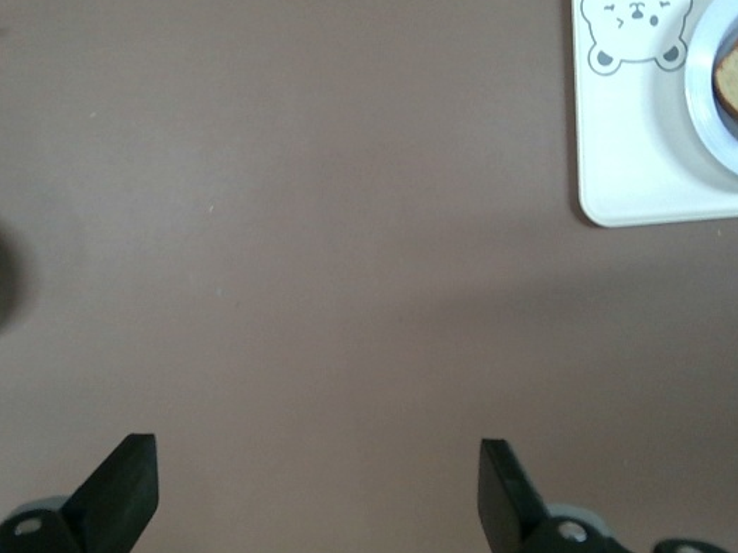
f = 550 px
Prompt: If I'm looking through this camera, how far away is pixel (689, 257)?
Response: around 0.588 metres

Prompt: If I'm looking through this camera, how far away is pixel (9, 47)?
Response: around 0.518 metres

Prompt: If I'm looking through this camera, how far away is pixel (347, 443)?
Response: around 0.590 metres

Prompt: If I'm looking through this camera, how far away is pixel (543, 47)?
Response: around 0.553 metres

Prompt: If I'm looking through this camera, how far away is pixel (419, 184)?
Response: around 0.561 metres

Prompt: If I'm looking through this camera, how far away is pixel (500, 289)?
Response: around 0.580 metres

